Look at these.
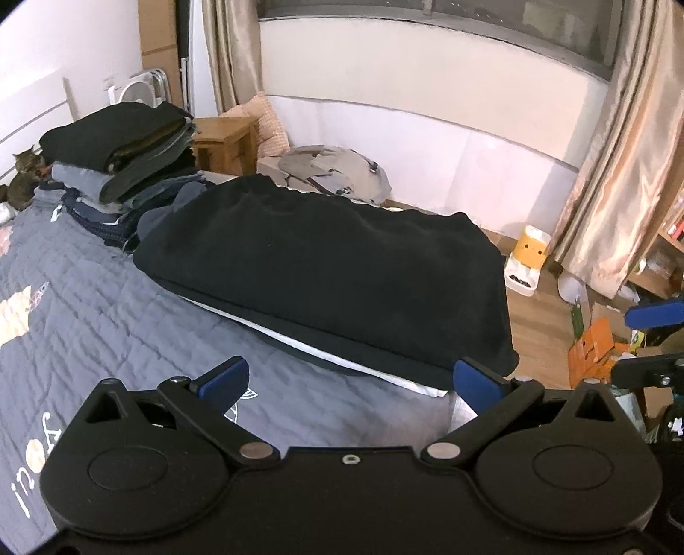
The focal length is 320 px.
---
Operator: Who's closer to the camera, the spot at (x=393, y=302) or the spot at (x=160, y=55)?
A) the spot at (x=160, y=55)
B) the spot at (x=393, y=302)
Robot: B)
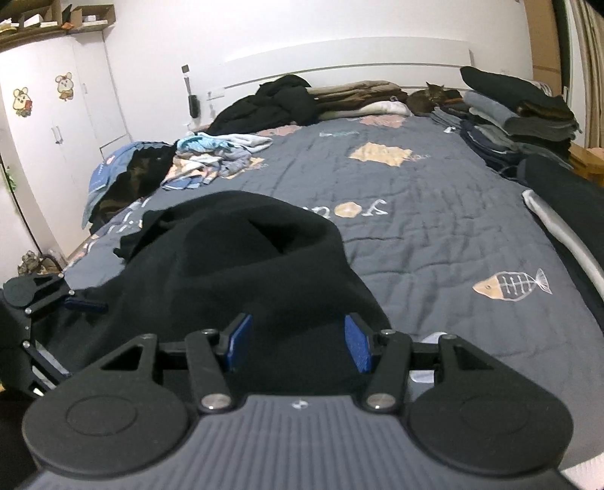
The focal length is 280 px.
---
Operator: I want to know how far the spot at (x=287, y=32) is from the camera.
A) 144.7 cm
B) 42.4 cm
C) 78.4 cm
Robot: A)
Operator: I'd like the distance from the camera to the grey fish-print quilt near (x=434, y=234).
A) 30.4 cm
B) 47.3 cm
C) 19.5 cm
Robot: B)
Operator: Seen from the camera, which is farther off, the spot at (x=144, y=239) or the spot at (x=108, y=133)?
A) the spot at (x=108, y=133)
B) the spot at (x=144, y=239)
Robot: A)
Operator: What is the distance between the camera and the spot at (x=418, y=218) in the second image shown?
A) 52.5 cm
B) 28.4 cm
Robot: A)
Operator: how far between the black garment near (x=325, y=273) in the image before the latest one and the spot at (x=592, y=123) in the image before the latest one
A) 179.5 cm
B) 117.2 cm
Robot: B)
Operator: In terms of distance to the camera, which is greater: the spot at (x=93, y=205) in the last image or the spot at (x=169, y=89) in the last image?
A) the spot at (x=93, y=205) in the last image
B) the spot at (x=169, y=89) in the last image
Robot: B)
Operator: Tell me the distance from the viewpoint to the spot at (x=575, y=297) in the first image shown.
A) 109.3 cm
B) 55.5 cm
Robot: A)
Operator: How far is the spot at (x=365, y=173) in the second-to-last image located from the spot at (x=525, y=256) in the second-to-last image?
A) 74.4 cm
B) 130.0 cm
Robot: A)
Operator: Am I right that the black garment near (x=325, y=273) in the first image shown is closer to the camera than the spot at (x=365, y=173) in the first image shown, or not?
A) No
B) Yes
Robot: B)
